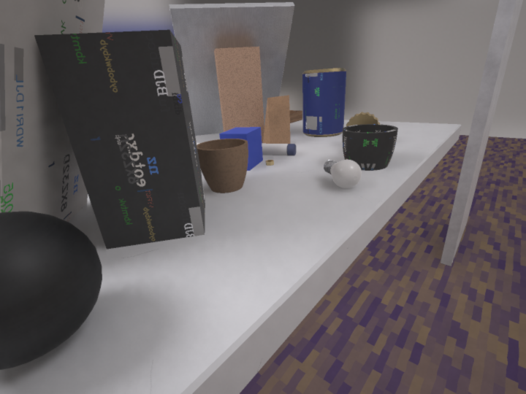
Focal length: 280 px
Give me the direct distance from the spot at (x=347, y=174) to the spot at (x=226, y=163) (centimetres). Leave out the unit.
10.9

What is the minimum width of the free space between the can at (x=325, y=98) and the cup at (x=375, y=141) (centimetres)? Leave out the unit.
14.3

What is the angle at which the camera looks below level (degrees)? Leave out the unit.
23

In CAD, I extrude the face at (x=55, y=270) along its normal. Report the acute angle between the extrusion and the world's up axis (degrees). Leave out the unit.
64

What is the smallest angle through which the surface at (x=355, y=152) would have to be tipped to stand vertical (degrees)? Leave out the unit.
8

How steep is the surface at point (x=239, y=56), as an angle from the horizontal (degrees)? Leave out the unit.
90

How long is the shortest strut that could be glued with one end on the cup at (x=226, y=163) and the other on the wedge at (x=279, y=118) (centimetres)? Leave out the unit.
14.1

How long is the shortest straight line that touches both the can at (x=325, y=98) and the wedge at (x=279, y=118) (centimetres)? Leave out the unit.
5.7

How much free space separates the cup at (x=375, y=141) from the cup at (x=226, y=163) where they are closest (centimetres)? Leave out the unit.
11.3

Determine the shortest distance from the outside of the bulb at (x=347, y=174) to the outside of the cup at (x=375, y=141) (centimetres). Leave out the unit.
3.2

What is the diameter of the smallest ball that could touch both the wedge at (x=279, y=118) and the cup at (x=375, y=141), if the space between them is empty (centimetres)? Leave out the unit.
12.8

